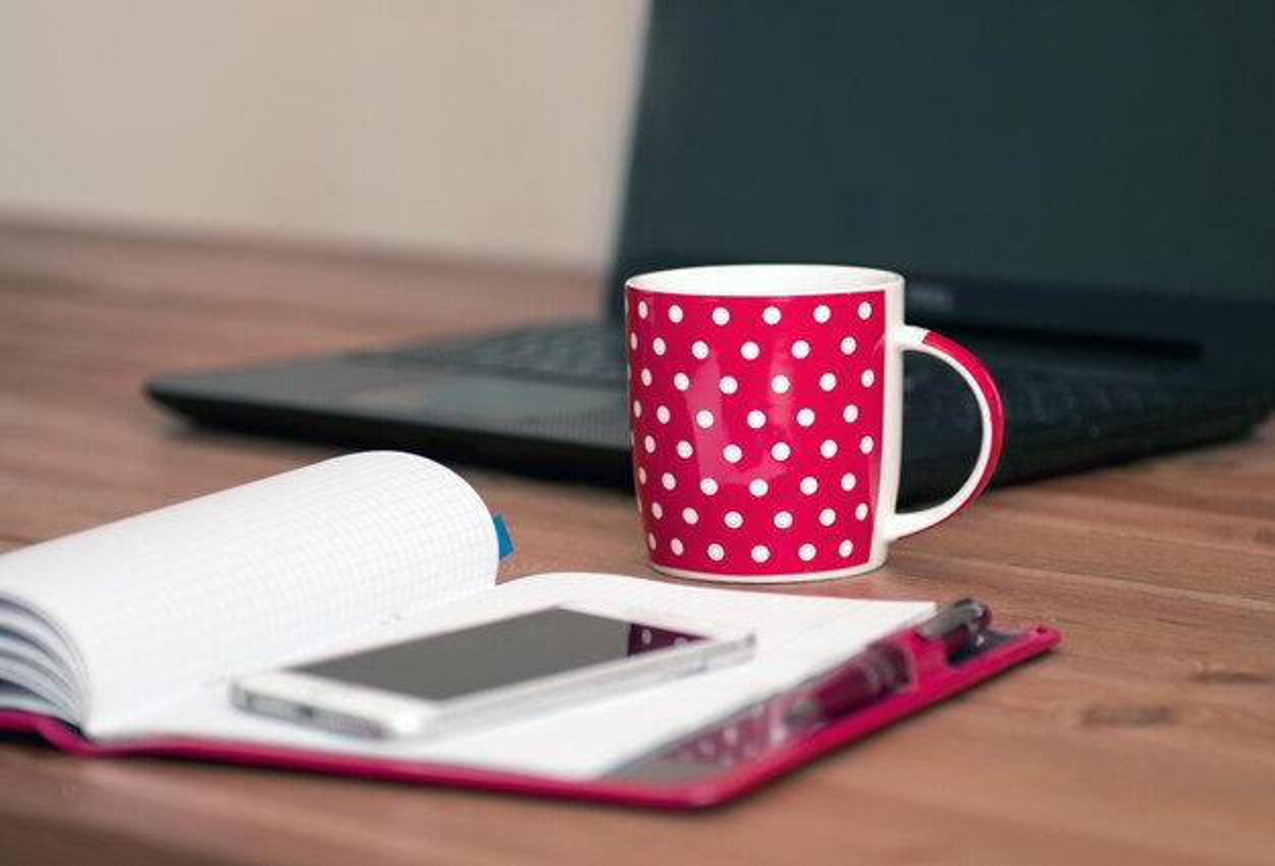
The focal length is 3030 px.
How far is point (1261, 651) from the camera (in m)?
0.82
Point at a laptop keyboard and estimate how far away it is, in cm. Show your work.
Pixel: (919, 384)
Endpoints: (363, 353), (1170, 408)
Apparent span = √((1170 − 363)² + (408 − 353)²) = 809 px
Real span ≈ 29.7 cm
Depth = focal length × real span / apparent span = 3030 × 29.7 / 809 = 111.2 cm
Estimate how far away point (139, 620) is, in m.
0.76
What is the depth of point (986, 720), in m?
0.76
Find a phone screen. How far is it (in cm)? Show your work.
Pixel: (497, 653)
Endpoints: (294, 669), (701, 636)
Apparent span = √((701 − 294)² + (669 − 636)²) = 408 px
Real span ≈ 10.3 cm
Depth = focal length × real span / apparent span = 3030 × 10.3 / 408 = 76.5 cm
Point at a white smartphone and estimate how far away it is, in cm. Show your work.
Pixel: (491, 673)
Endpoints: (239, 706), (752, 636)
Apparent span = √((752 − 239)² + (706 − 636)²) = 518 px
Real span ≈ 12.7 cm
Depth = focal length × real span / apparent span = 3030 × 12.7 / 518 = 74.3 cm
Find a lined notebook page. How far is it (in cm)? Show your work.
Pixel: (593, 720)
Endpoints: (104, 732), (929, 610)
Apparent span = √((929 − 104)² + (732 − 610)²) = 834 px
Real span ≈ 20.6 cm
Depth = focal length × real span / apparent span = 3030 × 20.6 / 834 = 74.8 cm
